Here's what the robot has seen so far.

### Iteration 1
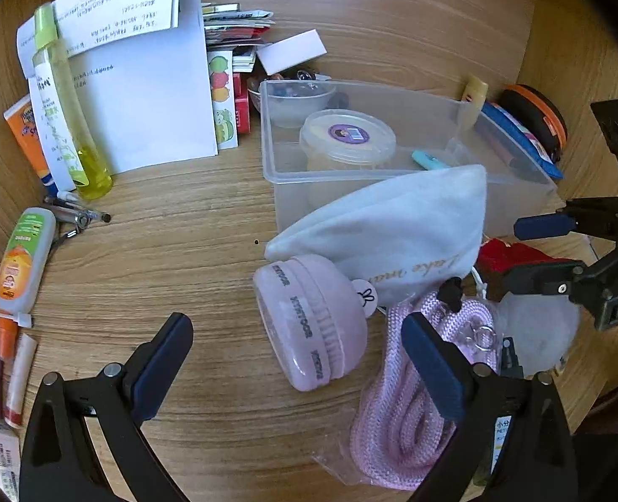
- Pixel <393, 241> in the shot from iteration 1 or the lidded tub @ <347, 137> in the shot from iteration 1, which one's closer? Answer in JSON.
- {"result": "pixel <393, 241> in the shot from iteration 1"}
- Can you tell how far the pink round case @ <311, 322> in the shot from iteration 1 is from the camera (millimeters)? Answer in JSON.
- {"result_mm": 91}

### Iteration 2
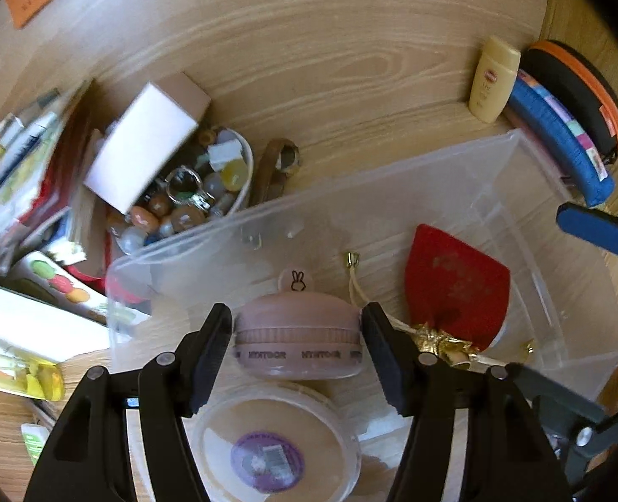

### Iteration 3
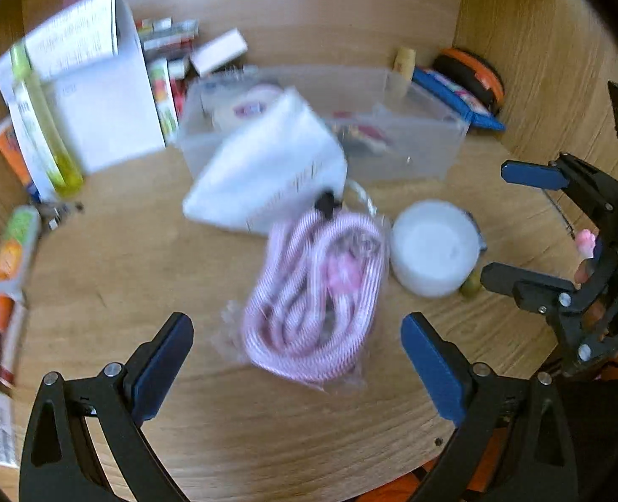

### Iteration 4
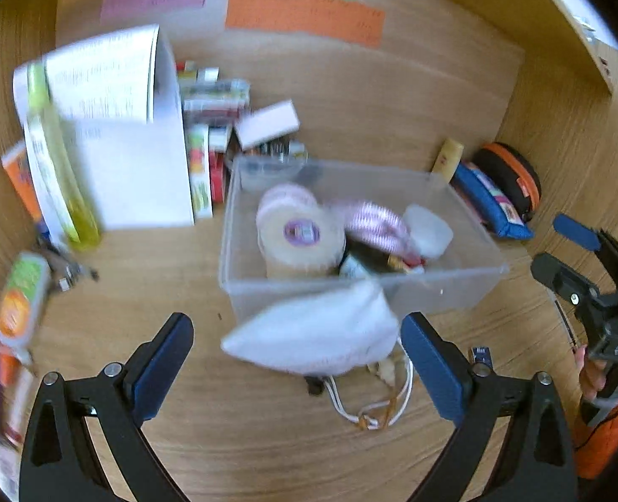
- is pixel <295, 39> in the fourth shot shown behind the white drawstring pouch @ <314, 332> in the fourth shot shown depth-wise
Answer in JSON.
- {"result": true}
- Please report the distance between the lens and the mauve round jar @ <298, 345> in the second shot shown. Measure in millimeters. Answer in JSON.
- {"result_mm": 90}
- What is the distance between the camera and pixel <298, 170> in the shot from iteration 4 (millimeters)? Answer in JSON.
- {"result_mm": 270}
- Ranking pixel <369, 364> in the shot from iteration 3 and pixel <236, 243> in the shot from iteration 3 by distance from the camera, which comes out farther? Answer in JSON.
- {"result": "pixel <236, 243> in the shot from iteration 3"}
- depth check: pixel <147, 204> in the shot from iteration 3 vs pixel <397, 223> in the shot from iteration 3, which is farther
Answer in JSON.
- {"result": "pixel <147, 204> in the shot from iteration 3"}
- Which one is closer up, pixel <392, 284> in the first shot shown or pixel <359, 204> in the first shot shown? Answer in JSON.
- {"result": "pixel <359, 204> in the first shot shown"}
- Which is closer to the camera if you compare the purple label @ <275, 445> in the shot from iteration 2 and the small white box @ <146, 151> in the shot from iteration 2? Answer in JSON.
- {"result": "purple label"}
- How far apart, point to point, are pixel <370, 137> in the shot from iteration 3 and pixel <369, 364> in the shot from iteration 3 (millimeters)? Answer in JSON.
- {"result_mm": 166}
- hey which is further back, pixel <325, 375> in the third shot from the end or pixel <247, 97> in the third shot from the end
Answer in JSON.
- {"result": "pixel <247, 97> in the third shot from the end"}
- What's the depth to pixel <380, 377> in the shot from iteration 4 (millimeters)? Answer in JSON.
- {"result_mm": 191}
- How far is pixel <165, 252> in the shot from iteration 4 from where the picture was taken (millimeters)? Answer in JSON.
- {"result_mm": 241}
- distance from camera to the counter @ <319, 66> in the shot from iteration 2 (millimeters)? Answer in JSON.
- {"result_mm": 164}
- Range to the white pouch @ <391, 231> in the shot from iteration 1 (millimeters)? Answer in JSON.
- {"result_mm": 108}
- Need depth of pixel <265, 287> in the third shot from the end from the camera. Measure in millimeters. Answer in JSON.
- {"result_mm": 170}
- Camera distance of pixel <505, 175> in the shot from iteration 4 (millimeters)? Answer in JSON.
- {"result_mm": 337}
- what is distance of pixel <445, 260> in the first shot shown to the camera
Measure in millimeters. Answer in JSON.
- {"result_mm": 110}
